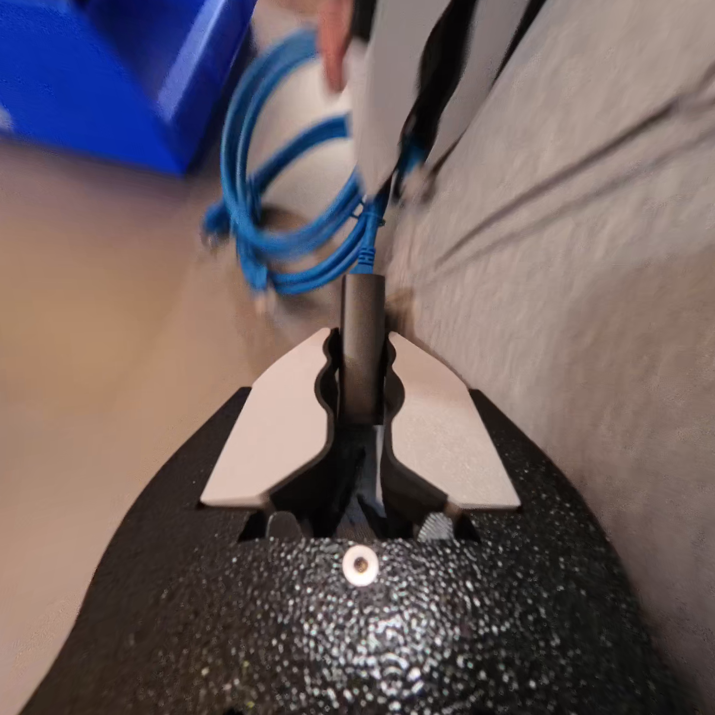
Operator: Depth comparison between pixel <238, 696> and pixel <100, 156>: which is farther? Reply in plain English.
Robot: Pixel <100, 156>, it's more distant.
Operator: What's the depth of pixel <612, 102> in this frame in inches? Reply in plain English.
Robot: Roughly 3.4 inches.
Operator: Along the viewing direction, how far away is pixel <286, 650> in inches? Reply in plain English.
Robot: It's about 1.6 inches away.
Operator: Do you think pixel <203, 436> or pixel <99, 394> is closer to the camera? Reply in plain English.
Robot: Pixel <203, 436> is closer to the camera.
